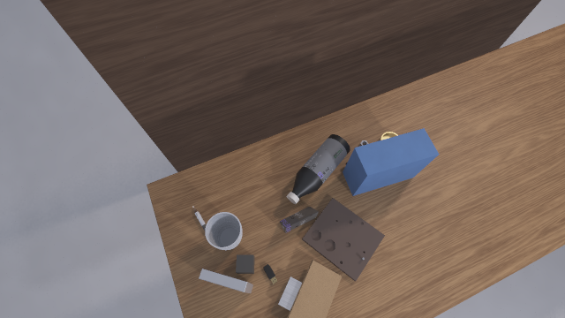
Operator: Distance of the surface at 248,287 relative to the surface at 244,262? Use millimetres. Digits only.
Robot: 77
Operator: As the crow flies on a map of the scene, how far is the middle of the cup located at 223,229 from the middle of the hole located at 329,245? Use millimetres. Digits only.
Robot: 238
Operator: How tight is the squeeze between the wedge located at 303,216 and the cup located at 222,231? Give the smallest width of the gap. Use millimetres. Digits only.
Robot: 95
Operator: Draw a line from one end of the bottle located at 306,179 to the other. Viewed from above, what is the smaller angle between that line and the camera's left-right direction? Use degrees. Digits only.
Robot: 50
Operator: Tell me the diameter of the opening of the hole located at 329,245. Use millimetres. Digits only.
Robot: 27
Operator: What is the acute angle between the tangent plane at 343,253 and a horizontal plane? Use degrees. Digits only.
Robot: 0
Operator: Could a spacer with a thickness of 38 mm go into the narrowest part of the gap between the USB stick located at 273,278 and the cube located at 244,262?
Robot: No
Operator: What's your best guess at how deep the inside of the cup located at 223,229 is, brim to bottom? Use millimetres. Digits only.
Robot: 92
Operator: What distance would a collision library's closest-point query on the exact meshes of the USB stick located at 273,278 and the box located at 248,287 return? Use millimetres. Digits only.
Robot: 36
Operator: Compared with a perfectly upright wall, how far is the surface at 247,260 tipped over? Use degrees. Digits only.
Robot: 90
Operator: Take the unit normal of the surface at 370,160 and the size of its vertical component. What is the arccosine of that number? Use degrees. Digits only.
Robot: 0
